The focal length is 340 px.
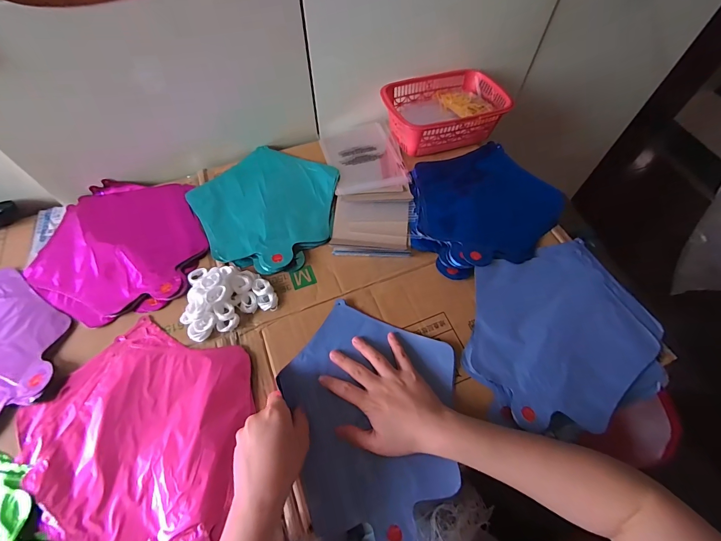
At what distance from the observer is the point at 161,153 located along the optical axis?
579mm

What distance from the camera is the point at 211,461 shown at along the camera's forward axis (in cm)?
37.2

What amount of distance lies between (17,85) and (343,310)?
510 mm

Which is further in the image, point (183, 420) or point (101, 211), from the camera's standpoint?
point (101, 211)

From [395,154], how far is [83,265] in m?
0.533

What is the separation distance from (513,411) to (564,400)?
0.214 ft

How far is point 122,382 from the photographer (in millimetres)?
416

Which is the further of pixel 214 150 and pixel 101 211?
pixel 214 150

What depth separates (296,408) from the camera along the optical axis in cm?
40.2

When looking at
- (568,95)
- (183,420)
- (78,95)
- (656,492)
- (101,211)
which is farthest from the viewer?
(568,95)

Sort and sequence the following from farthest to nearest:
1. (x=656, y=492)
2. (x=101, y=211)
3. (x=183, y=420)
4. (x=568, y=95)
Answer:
1. (x=568, y=95)
2. (x=101, y=211)
3. (x=183, y=420)
4. (x=656, y=492)

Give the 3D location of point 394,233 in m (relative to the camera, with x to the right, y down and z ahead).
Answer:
(0.053, -0.058, 0.536)

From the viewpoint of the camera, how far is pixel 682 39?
819 millimetres

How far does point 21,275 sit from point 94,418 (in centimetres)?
26.9

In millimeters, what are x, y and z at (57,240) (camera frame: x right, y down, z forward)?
(-477, -47, 537)

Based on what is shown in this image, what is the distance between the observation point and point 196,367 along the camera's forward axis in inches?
16.71

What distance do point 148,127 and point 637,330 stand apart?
31.00 inches

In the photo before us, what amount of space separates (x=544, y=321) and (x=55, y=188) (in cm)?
77.0

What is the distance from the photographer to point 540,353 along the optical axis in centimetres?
43.7

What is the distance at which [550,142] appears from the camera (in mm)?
1226

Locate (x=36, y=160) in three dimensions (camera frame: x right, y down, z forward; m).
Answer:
(-0.483, -0.163, 0.508)

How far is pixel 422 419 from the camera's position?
0.369 m
